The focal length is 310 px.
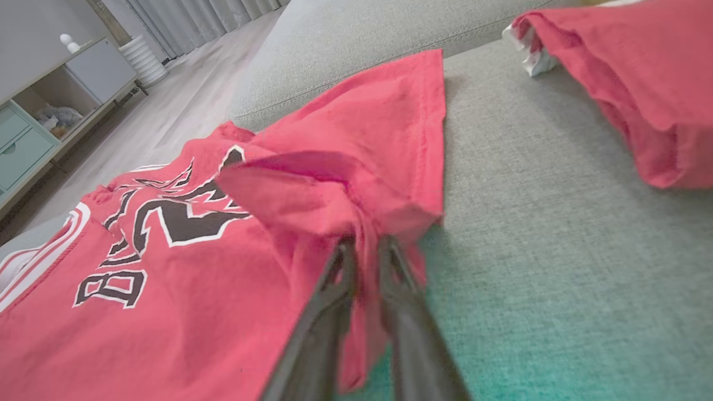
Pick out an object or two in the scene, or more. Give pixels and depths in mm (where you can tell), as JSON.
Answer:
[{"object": "low cabinet", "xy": [11, 139]}, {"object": "garment", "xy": [180, 296], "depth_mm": 134}]

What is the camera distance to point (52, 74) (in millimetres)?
2021

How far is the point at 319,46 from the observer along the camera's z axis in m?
0.49

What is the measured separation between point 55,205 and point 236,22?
244.0cm

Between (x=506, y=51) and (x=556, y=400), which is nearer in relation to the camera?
(x=556, y=400)

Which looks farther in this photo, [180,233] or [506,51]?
[506,51]

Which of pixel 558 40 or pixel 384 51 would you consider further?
pixel 384 51

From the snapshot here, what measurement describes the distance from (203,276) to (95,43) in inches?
117.85

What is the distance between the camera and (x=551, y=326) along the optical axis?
9.5 cm

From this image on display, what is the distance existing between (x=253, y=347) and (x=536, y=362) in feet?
0.34

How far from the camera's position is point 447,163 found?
16.3cm

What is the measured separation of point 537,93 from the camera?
7.10 inches

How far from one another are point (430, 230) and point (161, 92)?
2950 millimetres

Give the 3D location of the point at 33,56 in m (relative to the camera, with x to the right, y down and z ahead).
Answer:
(-2.237, -1.000, 2.130)

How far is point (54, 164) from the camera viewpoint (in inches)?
82.98

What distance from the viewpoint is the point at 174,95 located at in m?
2.25

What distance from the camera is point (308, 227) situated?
0.351ft

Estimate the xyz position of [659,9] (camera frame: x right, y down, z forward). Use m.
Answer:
(0.132, -0.084, 0.130)
